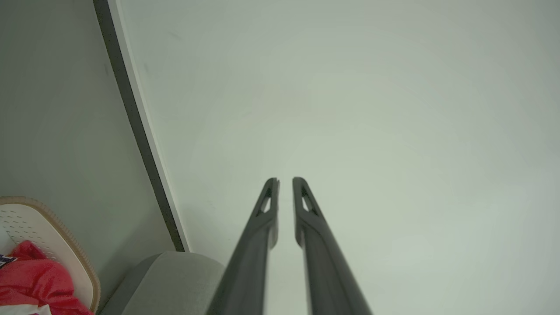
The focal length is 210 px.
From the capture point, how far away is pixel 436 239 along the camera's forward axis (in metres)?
0.840

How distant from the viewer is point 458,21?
49.0cm

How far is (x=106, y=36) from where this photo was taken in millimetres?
537

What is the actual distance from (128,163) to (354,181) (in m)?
0.745

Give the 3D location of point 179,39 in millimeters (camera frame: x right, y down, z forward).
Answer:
(-261, -332, 537)

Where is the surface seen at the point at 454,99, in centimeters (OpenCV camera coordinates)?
(48.7, -19.4, 58.0)

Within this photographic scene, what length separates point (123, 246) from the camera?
65.8cm

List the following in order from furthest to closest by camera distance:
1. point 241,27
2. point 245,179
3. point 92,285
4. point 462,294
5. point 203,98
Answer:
point 462,294, point 245,179, point 203,98, point 241,27, point 92,285

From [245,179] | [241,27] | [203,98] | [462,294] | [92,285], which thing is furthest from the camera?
[462,294]

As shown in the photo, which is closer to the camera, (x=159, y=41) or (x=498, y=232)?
(x=159, y=41)

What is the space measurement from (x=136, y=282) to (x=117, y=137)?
434 mm

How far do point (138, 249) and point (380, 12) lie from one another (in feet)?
3.297

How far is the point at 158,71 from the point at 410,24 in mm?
666

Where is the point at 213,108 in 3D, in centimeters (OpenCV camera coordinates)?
(-19.7, -17.6, 62.6)

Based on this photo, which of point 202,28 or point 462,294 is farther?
point 462,294

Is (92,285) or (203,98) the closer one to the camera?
(92,285)

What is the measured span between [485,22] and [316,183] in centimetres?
61.7

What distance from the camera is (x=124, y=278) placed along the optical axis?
0.638m

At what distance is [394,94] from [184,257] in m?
0.813

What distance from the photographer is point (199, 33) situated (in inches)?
20.84

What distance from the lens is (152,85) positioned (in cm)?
60.1

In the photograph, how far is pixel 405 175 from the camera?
2.327 ft

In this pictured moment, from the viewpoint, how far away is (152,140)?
68.2 centimetres
